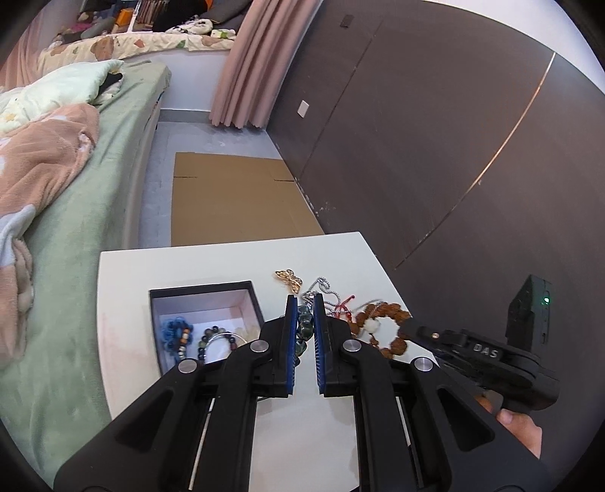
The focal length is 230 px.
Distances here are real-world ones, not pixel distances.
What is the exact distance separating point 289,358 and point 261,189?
1172 millimetres

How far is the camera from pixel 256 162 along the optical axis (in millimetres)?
1334

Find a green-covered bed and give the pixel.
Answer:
(95,212)

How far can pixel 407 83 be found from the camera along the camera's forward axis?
2.135 feet

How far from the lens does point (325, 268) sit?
362 millimetres

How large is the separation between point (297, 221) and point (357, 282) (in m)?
0.777

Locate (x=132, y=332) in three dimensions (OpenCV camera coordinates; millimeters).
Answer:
(-184, 96, 187)

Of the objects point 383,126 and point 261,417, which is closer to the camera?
point 261,417

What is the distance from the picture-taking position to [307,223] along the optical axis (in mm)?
1142

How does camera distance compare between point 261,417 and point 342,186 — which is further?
point 342,186

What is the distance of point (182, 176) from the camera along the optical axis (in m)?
1.018

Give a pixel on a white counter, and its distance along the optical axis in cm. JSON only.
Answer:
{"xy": [235, 257], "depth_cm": 30.9}

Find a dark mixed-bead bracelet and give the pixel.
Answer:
[217,339]

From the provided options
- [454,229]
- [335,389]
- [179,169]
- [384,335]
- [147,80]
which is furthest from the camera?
[179,169]

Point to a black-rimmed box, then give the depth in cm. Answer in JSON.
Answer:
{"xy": [206, 293], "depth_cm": 21.2}

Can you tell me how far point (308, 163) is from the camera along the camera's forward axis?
3.992 feet

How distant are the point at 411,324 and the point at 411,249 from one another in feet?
1.954

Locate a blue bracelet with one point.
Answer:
(176, 333)

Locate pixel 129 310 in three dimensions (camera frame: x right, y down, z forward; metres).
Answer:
(-0.195, 0.075, 0.200)

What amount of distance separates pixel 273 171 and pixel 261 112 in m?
0.540

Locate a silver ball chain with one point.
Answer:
(321, 290)

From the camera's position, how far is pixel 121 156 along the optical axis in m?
0.367

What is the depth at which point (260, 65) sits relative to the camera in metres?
1.131
